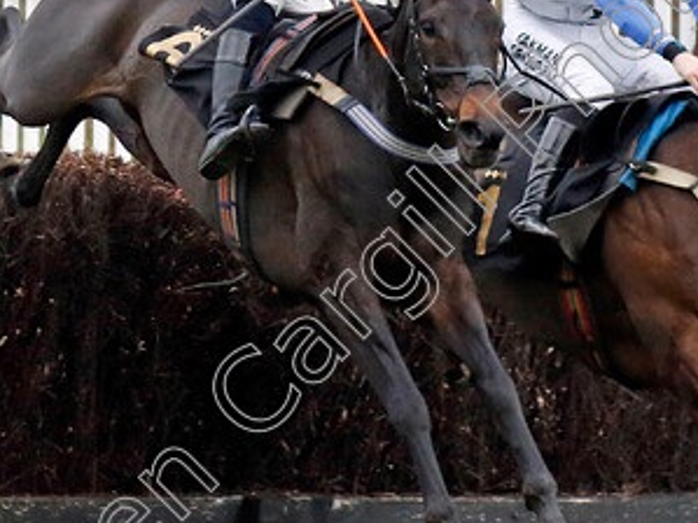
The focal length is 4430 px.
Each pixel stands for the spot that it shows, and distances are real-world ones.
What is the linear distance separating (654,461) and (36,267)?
2.51 metres

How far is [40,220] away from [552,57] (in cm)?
163

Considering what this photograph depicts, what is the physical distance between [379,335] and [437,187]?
0.44m

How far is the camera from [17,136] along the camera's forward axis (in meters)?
20.3

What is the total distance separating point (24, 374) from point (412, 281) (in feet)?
5.63

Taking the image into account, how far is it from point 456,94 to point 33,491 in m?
3.04

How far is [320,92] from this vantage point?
1179cm

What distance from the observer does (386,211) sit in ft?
37.8

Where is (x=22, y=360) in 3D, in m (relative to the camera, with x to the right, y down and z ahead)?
(-0.95, 0.29, 12.88)

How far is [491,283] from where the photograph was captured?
12924 millimetres

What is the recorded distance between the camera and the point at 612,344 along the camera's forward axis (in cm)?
1251

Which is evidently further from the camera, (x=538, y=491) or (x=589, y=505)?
(x=589, y=505)

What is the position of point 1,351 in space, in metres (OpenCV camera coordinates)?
(-1.01, 0.26, 12.80)

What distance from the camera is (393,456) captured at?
13.8 meters

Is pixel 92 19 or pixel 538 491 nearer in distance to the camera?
pixel 538 491

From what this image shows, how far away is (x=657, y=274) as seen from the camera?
38.9 ft

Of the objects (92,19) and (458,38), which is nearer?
(458,38)

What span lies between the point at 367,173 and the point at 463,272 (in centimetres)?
36

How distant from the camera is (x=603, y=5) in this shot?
12.5 m

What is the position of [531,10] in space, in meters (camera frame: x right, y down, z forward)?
(0.55, -0.76, 13.46)

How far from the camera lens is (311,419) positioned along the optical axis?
13.5m
